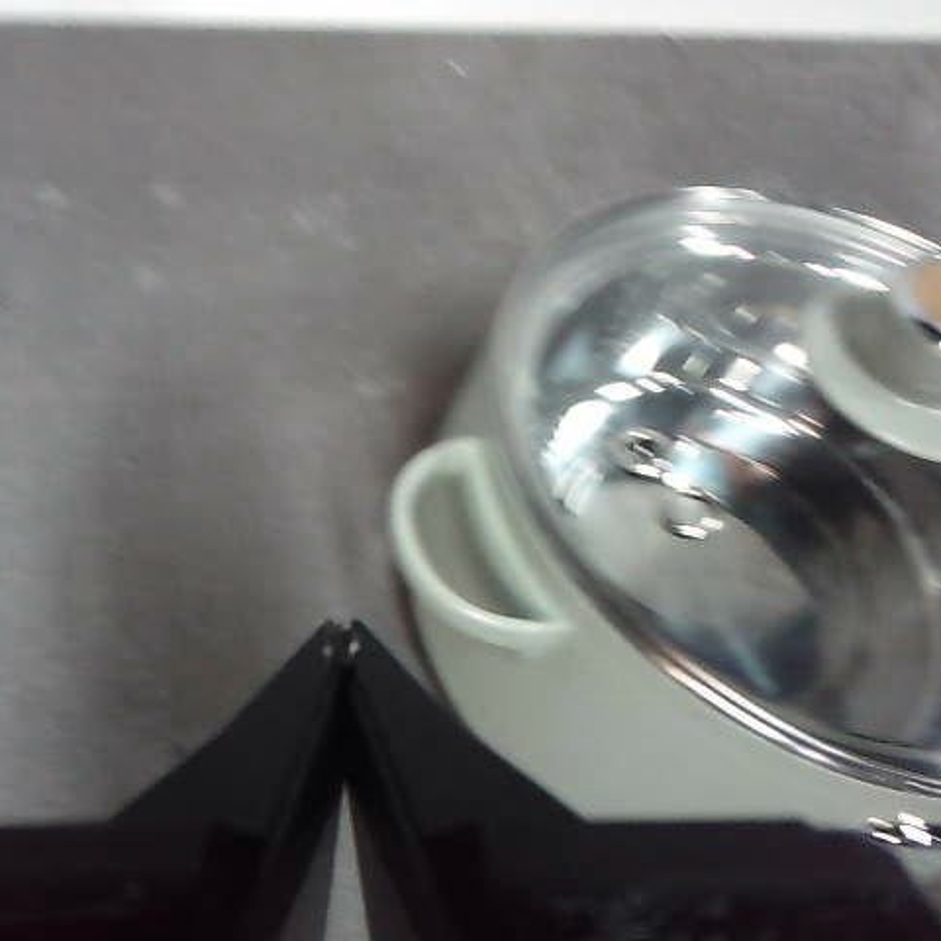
Prompt: To move the lid away from the middle of the image, do I slide it left or right?
A: left
B: right
Response: B: right

Prompt: Does nudging the pot handle on its right side, as the camera sees it, move it closer or farther, relative to the lid?
A: closer
B: farther
Response: B: farther

